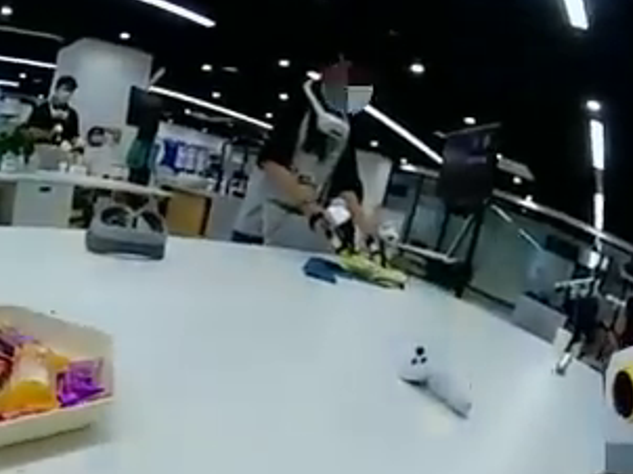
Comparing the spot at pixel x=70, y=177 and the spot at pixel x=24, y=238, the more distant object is the spot at pixel x=70, y=177.
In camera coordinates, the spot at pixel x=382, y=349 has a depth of 0.71 metres.
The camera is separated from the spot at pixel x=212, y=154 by 5.63 metres.
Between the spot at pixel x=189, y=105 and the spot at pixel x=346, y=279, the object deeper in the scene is the spot at pixel x=189, y=105.
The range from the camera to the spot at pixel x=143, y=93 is 3.61 metres.
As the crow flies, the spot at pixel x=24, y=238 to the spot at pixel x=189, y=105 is 5.18 metres.
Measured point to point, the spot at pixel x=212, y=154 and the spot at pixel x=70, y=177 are 2.83 metres apart.
